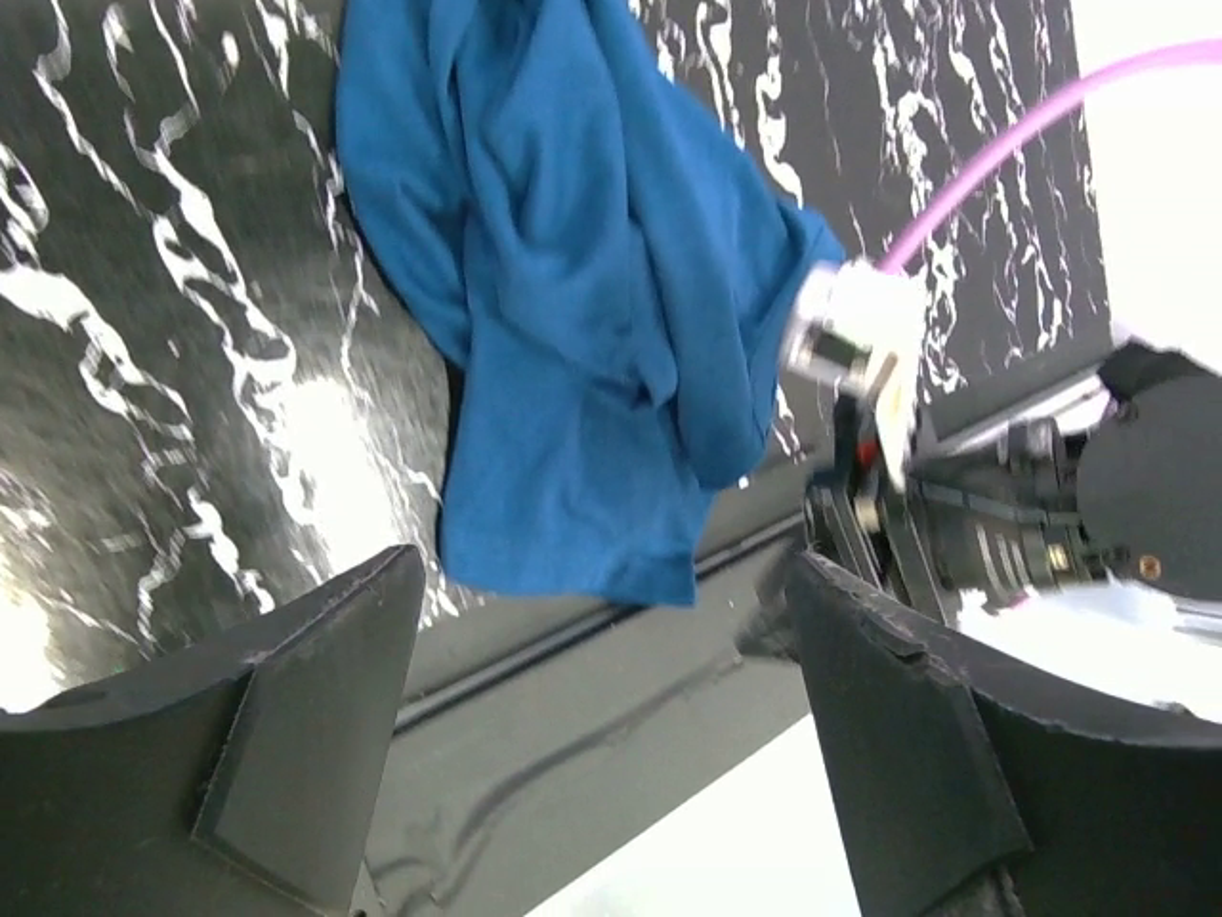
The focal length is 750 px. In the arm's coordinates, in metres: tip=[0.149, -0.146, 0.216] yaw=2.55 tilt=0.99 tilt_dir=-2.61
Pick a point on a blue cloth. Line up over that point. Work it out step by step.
Blue cloth: pixel (575, 230)
Going straight down, the gripper lands at: (342, 499)
Gap right in the image ≈ 0.081 m
Gap up in the image ≈ 0.117 m
Image right, in the arm's axes = (cos(yaw), sin(yaw)) = (cos(2.55), sin(2.55)) = (-0.830, 0.558)
Image up, in the arm's axes = (-sin(yaw), cos(yaw)) = (-0.558, -0.830)
Move = gap right * image right + gap up * image up = 0.081 * (-0.830, 0.558) + 0.117 * (-0.558, -0.830) = (-0.133, -0.052) m
Goal = tip + move = (0.149, -0.146) + (-0.133, -0.052) = (0.016, -0.198) m
Distance to move = sqrt((-0.133)^2 + (-0.052)^2) = 0.143 m
Lined up already (within 0.02 m)? 0.143 >= 0.02, so no
